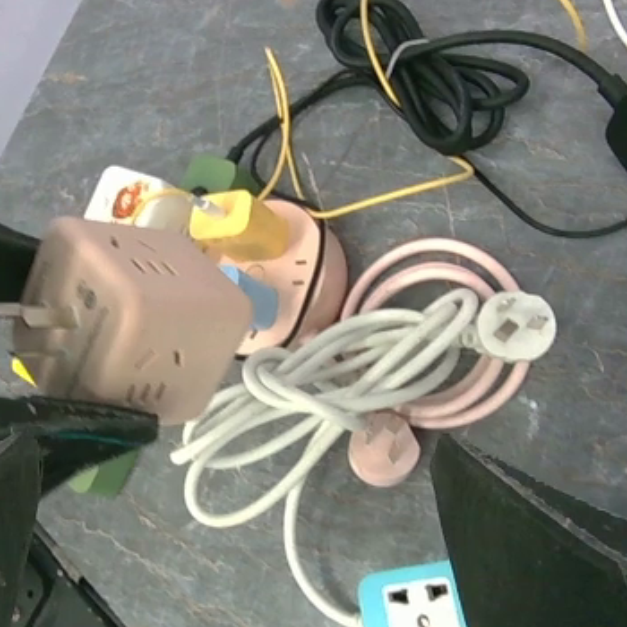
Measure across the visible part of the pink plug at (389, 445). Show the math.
Real size ≈ 3.8 cm
Edges: (358, 476), (409, 426)
Apparent size = √((409 - 358)² + (476 - 426)²) = 71 px
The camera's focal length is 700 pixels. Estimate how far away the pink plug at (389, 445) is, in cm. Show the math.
Depth = focal length · real size / apparent size = 700 · 3.8 / 71 = 37.5 cm
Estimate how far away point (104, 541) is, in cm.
49.2
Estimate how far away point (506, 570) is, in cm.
11.0
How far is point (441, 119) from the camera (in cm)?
41.5
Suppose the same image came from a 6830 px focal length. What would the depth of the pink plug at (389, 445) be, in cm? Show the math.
Depth = focal length · real size / apparent size = 6830 · 3.8 / 71 = 365.5 cm
